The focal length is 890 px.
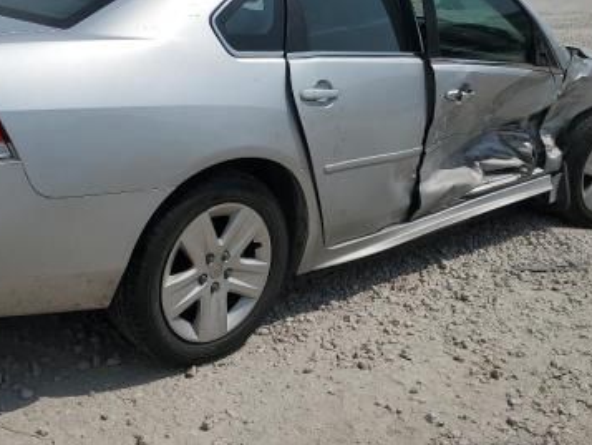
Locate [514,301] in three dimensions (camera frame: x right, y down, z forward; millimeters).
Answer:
(980, 350, 4153)

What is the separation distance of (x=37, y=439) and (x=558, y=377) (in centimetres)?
194

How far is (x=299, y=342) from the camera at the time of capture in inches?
141

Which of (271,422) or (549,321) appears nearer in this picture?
(271,422)

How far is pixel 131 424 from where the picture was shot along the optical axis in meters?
2.93

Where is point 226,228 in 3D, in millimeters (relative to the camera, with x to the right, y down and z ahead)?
(-248, 20, 3155)

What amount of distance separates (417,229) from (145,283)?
4.89ft

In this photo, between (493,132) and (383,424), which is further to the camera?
(493,132)

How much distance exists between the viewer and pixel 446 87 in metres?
3.92

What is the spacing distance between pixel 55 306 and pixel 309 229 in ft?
3.48

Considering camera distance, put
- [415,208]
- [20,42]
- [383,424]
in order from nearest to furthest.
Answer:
[20,42] < [383,424] < [415,208]

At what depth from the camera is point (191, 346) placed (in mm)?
3199

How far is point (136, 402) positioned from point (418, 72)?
179cm

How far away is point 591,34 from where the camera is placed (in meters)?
15.3

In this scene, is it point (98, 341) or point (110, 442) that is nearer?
point (110, 442)

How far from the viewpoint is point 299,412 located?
3.10m

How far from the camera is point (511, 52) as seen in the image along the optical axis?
444 centimetres

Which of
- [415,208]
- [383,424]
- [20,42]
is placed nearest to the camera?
[20,42]

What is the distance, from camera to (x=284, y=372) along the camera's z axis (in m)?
3.35

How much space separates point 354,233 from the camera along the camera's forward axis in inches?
145

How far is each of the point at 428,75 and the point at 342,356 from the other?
48.7 inches

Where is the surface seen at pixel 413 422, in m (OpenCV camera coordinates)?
(0.40, 0.68, 3.13)

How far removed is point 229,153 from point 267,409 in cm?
88
